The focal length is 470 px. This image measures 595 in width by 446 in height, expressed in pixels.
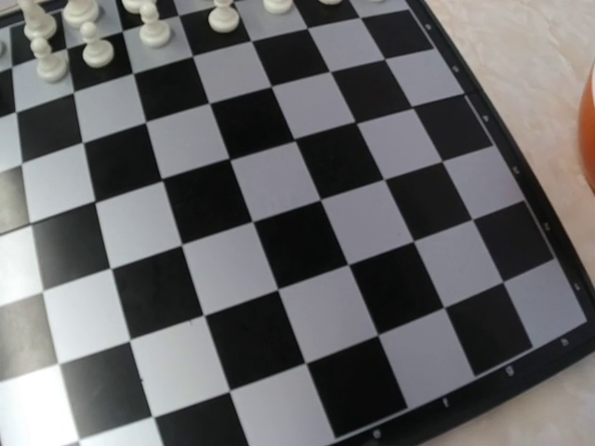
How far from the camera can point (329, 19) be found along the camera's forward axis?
0.813 feet

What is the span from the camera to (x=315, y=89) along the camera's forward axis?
0.753ft

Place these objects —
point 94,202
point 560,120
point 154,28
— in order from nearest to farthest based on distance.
point 94,202
point 154,28
point 560,120

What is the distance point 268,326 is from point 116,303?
0.06 metres

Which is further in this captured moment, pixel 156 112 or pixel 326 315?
pixel 156 112

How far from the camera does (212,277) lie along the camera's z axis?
7.57 inches

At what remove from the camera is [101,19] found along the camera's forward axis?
23.9cm

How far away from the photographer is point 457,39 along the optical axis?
272 millimetres

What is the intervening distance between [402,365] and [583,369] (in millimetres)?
100

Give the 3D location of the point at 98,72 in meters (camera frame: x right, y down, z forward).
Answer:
(-0.100, -0.077, 0.226)

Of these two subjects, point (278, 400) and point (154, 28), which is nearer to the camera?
point (278, 400)

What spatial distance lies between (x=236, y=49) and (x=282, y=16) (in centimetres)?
3.5

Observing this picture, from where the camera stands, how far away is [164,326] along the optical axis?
0.18 m

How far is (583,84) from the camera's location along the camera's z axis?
26.8 centimetres

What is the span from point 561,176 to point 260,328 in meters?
0.18

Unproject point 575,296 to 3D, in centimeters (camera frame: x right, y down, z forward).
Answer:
(13.1, 3.4, 20.0)

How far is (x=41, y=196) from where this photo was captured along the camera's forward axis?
20.1cm

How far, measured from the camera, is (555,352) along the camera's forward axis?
0.19 m

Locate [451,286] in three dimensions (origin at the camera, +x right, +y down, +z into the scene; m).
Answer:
(0.068, 0.027, 0.197)

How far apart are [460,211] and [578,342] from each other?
8.1cm

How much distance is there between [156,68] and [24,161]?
0.08 metres

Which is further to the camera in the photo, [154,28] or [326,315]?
[154,28]

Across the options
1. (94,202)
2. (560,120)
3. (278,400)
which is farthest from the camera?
(560,120)
